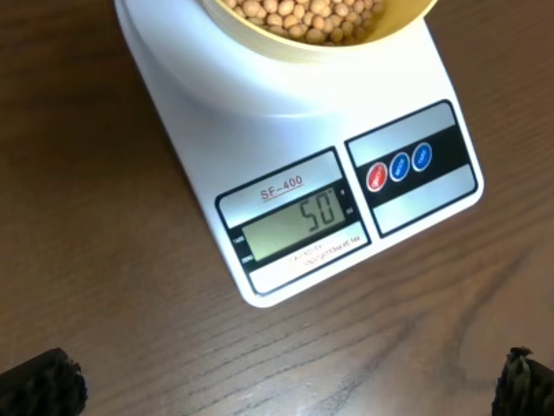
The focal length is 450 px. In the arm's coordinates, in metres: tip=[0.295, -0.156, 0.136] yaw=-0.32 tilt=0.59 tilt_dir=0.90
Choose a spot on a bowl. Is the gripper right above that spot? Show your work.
Bowl: pixel (324, 11)
Spot straight below the gripper: (231, 313)
Offset right in the image: about 0.032 m
Offset up in the image: about 0.137 m
Image right, in the arm's axes = (cos(yaw), sin(yaw)) = (cos(-0.32), sin(-0.32)) = (0.949, -0.315)
Image up, in the arm's axes = (-sin(yaw), cos(yaw)) = (0.315, 0.949)
Move = offset right * image right + offset up * image up = 0.032 * (0.949, -0.315) + 0.137 * (0.315, 0.949) = (0.074, 0.120) m
Target = tip + move = (0.295, -0.156) + (0.074, 0.120) = (0.369, -0.036) m
Distance to move = sqrt(0.074^2 + 0.120^2) = 0.141 m
Lined up (within 0.02 m)? 0.141 >= 0.02, so no
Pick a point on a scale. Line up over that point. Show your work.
Scale: pixel (318, 184)
Spot straight below the gripper: (231, 313)
Offset right in the image: about 0.040 m
Offset up in the image: about 0.067 m
Image right, in the arm's axes = (cos(yaw), sin(yaw)) = (cos(-0.32), sin(-0.32)) = (0.949, -0.315)
Image up, in the arm's axes = (-sin(yaw), cos(yaw)) = (0.315, 0.949)
Move = offset right * image right + offset up * image up = 0.040 * (0.949, -0.315) + 0.067 * (0.315, 0.949) = (0.059, 0.051) m
Target = tip + move = (0.295, -0.156) + (0.059, 0.051) = (0.354, -0.105) m
Distance to move = sqrt(0.059^2 + 0.051^2) = 0.078 m
Lined up to begin with (within 0.02 m)? 0.078 >= 0.02, so no
